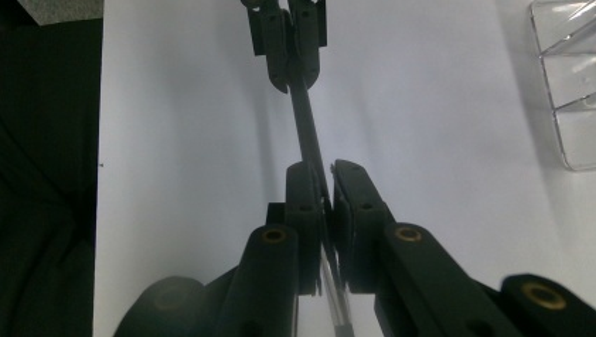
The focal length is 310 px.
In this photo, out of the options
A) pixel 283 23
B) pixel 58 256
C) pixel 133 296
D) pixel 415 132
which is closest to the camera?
pixel 283 23

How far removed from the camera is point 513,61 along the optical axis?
0.215 meters

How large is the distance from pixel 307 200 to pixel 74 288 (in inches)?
12.84

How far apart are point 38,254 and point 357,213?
35.7 cm

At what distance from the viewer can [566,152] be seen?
200 mm

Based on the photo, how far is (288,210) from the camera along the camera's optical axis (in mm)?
79

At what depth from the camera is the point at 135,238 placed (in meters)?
0.188

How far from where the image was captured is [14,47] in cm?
30.3

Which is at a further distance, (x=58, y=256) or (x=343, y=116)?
(x=58, y=256)

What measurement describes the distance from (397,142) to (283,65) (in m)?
0.110

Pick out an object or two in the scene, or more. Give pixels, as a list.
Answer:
- rod (307, 126)

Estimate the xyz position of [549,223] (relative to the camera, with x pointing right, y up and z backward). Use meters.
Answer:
(0.162, -0.035, -0.197)

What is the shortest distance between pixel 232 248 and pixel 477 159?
16.9cm

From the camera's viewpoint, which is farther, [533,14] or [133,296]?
[533,14]

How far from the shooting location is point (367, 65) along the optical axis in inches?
8.33

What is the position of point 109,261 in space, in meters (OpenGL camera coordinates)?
(-0.114, -0.056, -0.185)

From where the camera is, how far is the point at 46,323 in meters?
0.279

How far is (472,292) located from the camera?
0.054 metres
